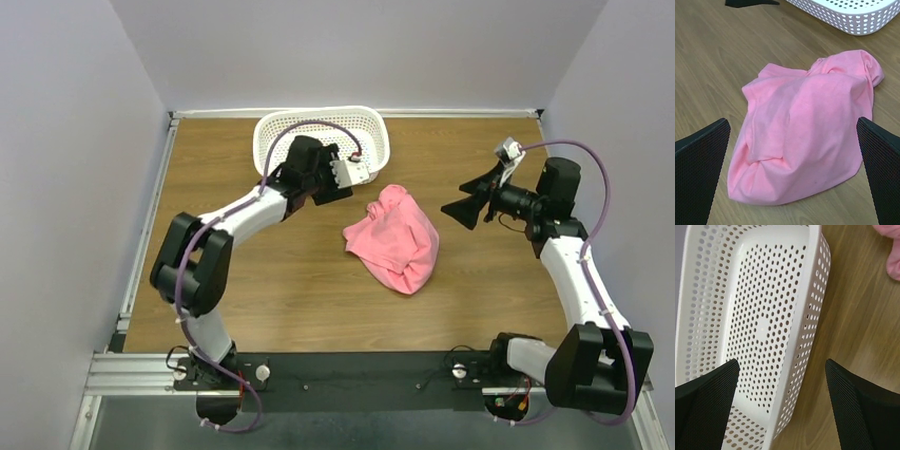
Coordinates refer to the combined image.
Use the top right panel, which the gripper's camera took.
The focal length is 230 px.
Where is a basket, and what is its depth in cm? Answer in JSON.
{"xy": [856, 20], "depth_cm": 36.1}
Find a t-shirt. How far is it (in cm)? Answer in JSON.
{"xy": [804, 126], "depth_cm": 28.6}
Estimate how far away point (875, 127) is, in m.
0.12
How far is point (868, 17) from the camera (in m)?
0.36
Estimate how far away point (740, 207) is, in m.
0.34
